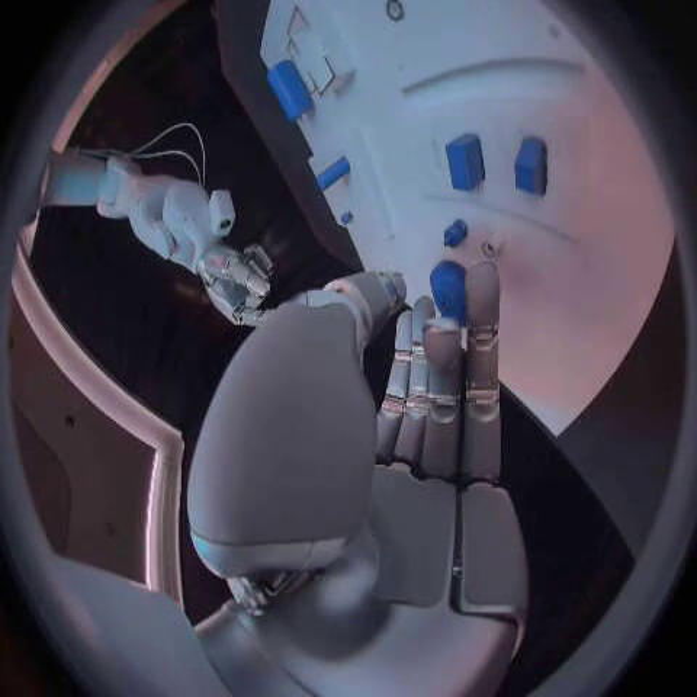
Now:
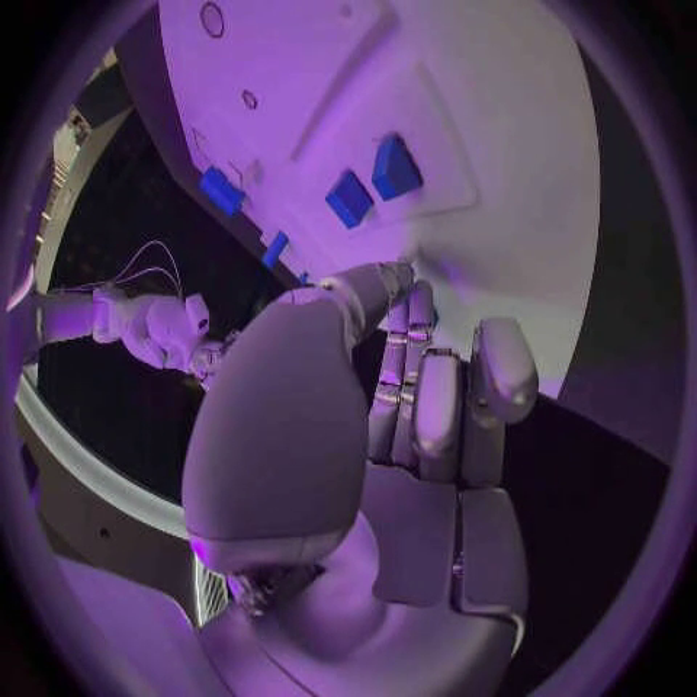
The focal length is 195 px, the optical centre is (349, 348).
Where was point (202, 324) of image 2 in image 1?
[224, 224]
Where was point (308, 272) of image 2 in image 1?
[353, 214]
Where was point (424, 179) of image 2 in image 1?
[546, 192]
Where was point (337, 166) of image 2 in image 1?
[462, 126]
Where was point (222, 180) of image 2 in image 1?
[297, 80]
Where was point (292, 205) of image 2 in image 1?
[373, 137]
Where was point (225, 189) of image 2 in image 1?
[297, 91]
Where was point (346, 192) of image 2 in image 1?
[471, 153]
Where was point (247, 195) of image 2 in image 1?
[314, 106]
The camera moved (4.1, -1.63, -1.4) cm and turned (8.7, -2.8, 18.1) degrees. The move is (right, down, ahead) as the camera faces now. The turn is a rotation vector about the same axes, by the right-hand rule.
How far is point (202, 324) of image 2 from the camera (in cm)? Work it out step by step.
In image 1: (224, 224)
Lens distortion: too large to triangulate
Estimated depth ≈ 28.0 cm
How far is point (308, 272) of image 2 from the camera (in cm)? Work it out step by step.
In image 1: (353, 214)
Lens distortion: too large to triangulate
Estimated depth ≈ 29.7 cm
